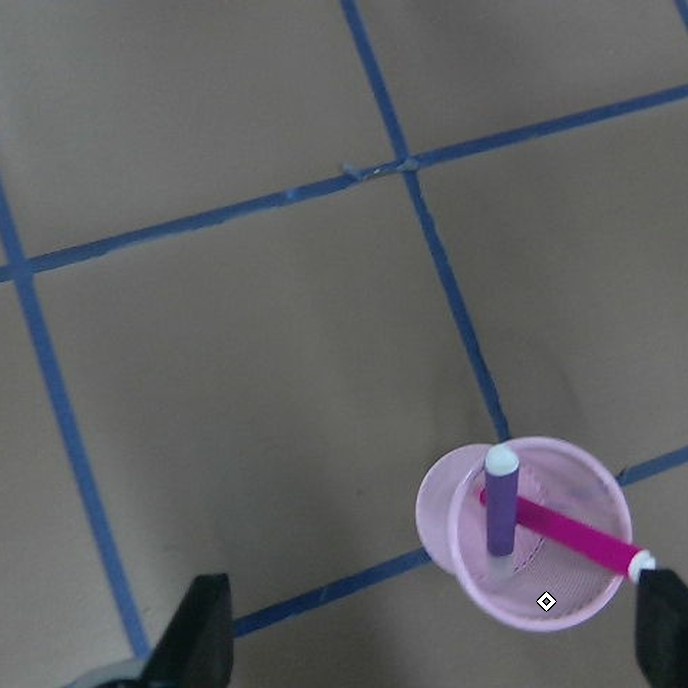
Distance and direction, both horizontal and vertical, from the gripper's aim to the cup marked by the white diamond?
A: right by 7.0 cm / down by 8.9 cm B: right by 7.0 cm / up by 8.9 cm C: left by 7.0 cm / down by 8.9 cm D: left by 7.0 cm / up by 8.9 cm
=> A
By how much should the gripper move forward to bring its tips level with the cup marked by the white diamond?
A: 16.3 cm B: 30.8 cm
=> A
